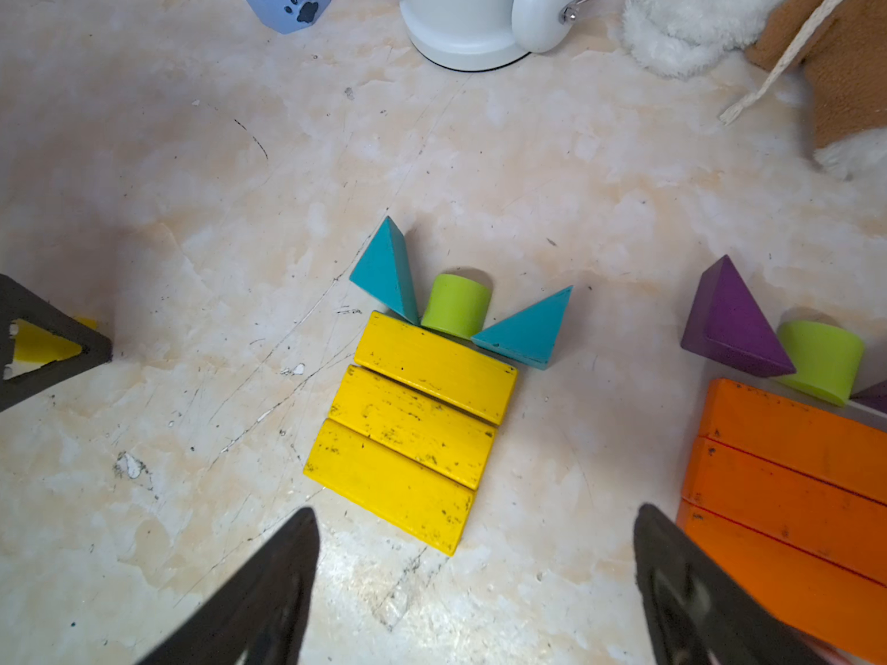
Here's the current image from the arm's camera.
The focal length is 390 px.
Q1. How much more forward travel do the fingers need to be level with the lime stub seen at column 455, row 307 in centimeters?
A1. 13

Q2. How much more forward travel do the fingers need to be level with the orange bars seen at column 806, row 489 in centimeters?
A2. 6

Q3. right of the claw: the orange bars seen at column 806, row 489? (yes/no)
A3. Yes.

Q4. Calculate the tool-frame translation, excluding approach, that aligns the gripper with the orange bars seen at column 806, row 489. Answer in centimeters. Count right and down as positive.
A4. 15, 6

